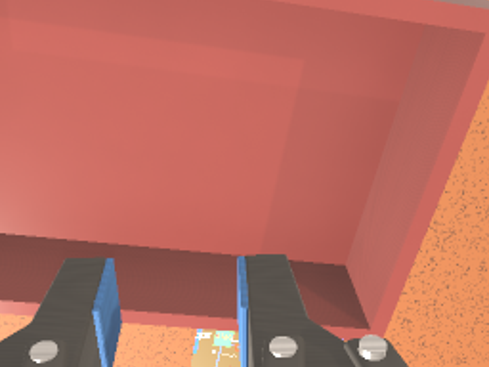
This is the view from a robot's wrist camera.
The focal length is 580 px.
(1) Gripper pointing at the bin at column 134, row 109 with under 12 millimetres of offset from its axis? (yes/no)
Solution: no
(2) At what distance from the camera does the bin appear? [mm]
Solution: 251 millimetres
